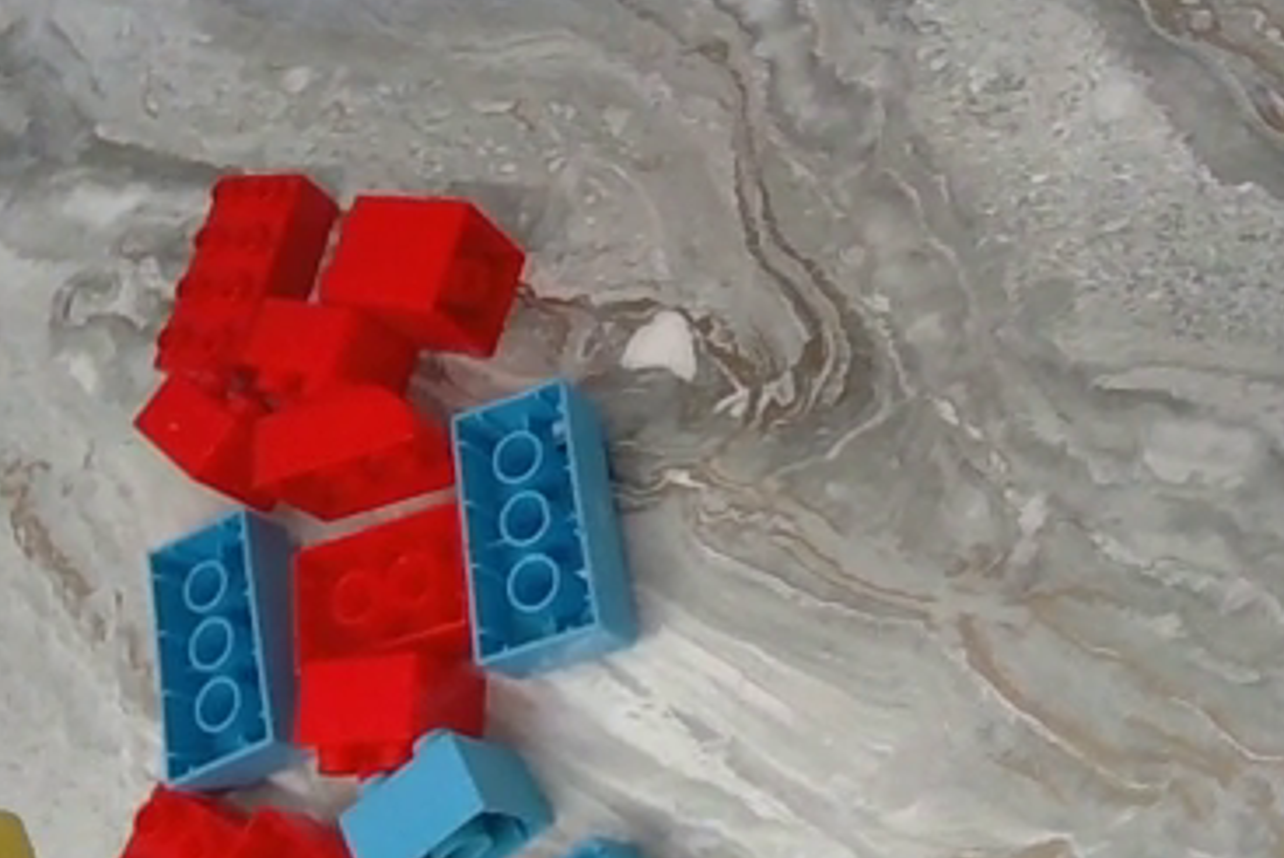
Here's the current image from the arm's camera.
[request] Which way, right or left, should you tell someone standing in front of the camera and facing it to turn so the glossy light-blue four-stud lego at x=215, y=579 is straight ahead?
A) right B) left
[reply] A
[request] Of the right or left border of the picture, which does the glossy light-blue four-stud lego at x=215, y=579 sit nearer to?
A) left B) right
[reply] A
